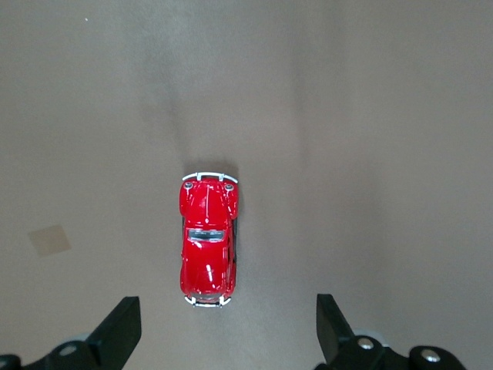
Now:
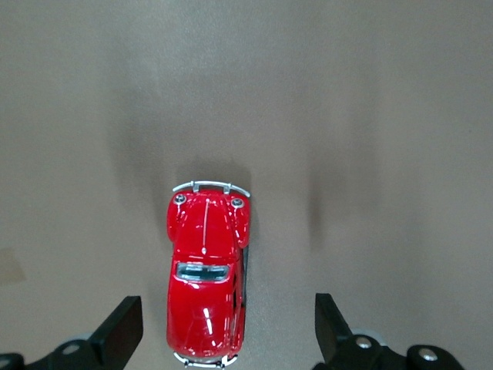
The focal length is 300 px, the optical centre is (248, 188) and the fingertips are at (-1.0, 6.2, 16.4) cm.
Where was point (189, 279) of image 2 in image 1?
[197, 240]
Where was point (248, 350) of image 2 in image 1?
[238, 295]
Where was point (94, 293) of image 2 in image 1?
[123, 257]
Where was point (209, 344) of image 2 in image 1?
[211, 287]
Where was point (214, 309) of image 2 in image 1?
[215, 260]
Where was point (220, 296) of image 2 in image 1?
[218, 252]
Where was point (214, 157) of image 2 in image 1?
[211, 154]
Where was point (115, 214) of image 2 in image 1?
[139, 198]
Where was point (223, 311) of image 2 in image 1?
[220, 263]
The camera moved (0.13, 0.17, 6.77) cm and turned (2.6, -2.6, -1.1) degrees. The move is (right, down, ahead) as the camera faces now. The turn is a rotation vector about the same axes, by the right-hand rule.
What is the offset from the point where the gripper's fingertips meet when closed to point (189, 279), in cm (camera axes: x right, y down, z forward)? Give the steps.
In image 1: (197, 240)
Lens distortion: small
Corrected for the turn = (197, 240) rotated by (-2.6, 2.6, 1.1) degrees = (209, 253)
Parallax in y = 253 - 279 = -26 px
Pixels from centre = 253 - 188 = 65 px
Depth = (focal length * move down - pixels from centre * move ahead) / parallax = (300 * 0.17 - 65 * 6.77) / (-26) = (51 - 440.05) / (-26) = -389.05 / (-26) = 15.0 cm
Right of the camera = (x - centre x) * depth / focal length = (189 - 248) * 15.0 / 300 = -3.0 cm
Down from the camera = (y - centre y) * depth / focal length = (279 - 188) * 15.0 / 300 = 4.5 cm
Offset = (right, down, depth) - fingertips = (-3.0, 4.5, 15.0) - (-1.0, 6.2, 16.4) = (-2.0, -1.7, -1.4) cm
Is that point where the fingertips would close? maybe
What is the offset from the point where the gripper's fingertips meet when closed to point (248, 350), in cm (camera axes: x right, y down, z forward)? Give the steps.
In image 1: (238, 295)
Lens distortion: small
Corrected for the turn = (238, 295) rotated by (-2.6, 2.6, 1.1) degrees = (249, 310)
Parallax in y = 310 - 350 = -40 px
Pixels from centre = 310 - 188 = 122 px
Depth = (focal length * move down - pixels from centre * move ahead) / parallax = (300 * 0.17 - 122 * 6.77) / (-40) = (51 - 825.94) / (-40) = -774.94 / (-40) = 19.4 cm
Right of the camera = (x - centre x) * depth / focal length = (248 - 248) * 19.4 / 300 = 0.0 cm
Down from the camera = (y - centre y) * depth / focal length = (350 - 188) * 19.4 / 300 = 10.5 cm
Offset = (right, down, depth) - fingertips = (0.0, 10.5, 19.4) - (-1.0, 6.2, 16.4) = (1.0, 4.3, 3.0) cm
Is that point where the fingertips would close? no
